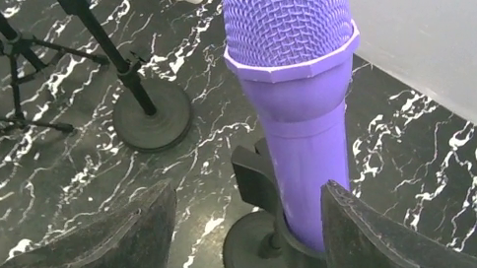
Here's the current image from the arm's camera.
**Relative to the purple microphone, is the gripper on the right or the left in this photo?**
left

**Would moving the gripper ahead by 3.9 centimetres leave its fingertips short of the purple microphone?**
No

